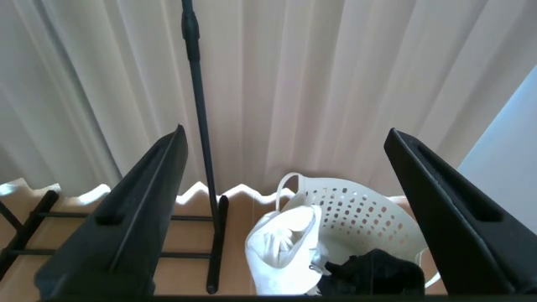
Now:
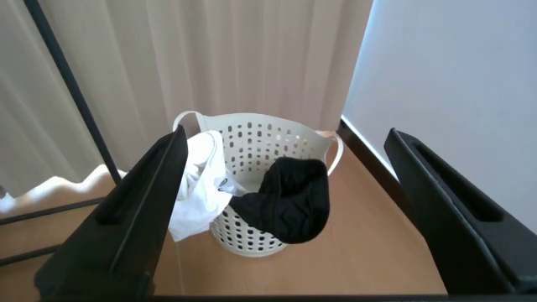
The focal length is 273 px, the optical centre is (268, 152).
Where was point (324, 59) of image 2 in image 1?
[437, 135]
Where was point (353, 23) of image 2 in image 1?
[482, 107]
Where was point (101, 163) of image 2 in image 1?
[201, 181]
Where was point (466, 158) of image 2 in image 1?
out of view
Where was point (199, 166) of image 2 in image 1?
[294, 232]
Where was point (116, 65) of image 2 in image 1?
[237, 110]
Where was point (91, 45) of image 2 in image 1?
[223, 95]
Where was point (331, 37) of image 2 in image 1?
[451, 116]
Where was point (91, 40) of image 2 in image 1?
[225, 91]
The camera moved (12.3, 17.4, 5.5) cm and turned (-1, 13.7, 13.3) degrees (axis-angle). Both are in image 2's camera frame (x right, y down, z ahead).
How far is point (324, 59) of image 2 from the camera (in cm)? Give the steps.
Same point in image 1: (437, 135)
Lens distortion: small
Without the rotation = (437, 135) rotated by (1, -13.7, -13.3) degrees = (350, 105)
Shift in y = 105 - 59 = 46 px
Pixels from centre = 105 - 152 = -47 px
Depth = (focal length × move down - pixels from centre × move ahead) / shift = (273 × 17.4 - (-47) × 5.5) / 46 = (4750.2 - (-258.5)) / 46 = 5008.7 / 46 = 108.9 cm
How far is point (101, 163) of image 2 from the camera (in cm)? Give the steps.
Same point in image 1: (201, 181)
Lens distortion: small
Without the rotation = (201, 181) rotated by (1, -13.7, -13.3) degrees = (136, 203)
Shift in y = 203 - 163 = 40 px
Pixels from centre = 203 - 152 = 51 px
Depth = (focal length × move down - pixels from centre × move ahead) / shift = (273 × 17.4 - 51 × 5.5) / 40 = (4750.2 - 280.5) / 40 = 4469.7 / 40 = 111.7 cm
